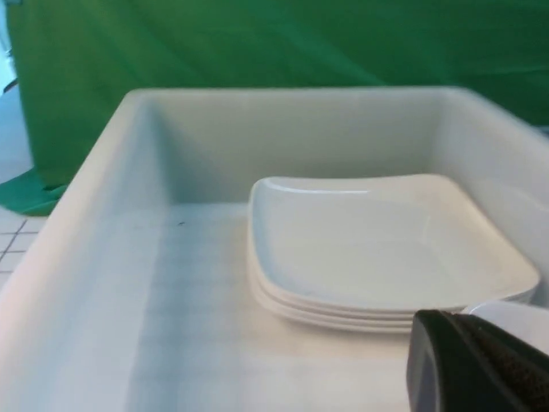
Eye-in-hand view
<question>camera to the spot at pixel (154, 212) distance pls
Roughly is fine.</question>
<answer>51 centimetres</answer>
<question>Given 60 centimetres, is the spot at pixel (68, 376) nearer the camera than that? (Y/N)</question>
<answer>Y</answer>
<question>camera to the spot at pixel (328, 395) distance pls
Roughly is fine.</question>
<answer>35 centimetres</answer>
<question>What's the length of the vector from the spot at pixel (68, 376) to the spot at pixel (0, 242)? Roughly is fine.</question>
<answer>31 centimetres</answer>
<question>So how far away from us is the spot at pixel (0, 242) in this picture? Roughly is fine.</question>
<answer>52 centimetres</answer>
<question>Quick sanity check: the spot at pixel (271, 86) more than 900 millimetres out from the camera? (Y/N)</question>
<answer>N</answer>
